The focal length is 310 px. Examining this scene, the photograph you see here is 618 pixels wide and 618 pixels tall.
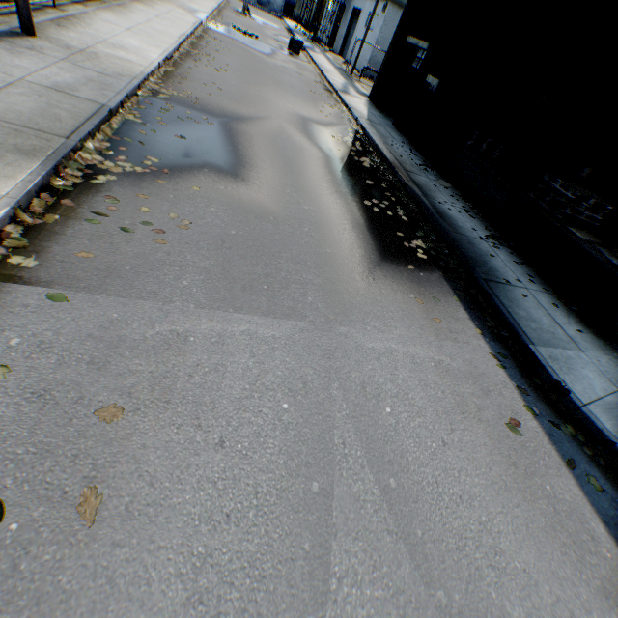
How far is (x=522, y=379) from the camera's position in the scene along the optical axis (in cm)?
495

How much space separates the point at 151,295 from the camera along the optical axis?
11.8 feet

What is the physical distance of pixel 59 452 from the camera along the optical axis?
2.32m

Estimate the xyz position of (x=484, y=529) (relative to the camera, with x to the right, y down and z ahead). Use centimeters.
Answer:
(172, 217, 303)

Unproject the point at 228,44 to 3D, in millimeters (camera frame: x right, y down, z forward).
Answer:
(-4318, -14142, 16547)

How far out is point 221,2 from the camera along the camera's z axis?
30062mm

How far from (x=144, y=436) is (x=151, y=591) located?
3.35 feet

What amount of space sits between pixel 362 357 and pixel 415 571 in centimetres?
215

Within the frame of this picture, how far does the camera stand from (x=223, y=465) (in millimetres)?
2637

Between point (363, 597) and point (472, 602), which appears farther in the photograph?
point (472, 602)

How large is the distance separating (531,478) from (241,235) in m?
5.11

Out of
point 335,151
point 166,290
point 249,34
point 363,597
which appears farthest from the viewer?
point 249,34

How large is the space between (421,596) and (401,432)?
4.48ft

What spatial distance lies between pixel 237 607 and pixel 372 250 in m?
5.49

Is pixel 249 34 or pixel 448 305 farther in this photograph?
pixel 249 34

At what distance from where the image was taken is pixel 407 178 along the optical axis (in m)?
9.90

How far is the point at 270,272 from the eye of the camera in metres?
4.63

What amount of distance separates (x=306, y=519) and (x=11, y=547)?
1966 millimetres

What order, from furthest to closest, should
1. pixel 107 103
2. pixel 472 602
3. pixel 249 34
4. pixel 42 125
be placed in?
pixel 249 34
pixel 107 103
pixel 42 125
pixel 472 602

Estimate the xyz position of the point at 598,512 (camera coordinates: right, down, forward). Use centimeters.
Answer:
(341, 240, 365)

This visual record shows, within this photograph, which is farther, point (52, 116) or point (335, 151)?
point (335, 151)

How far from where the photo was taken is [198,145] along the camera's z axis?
6.79m

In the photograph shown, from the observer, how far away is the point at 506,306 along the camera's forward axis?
6.06 metres
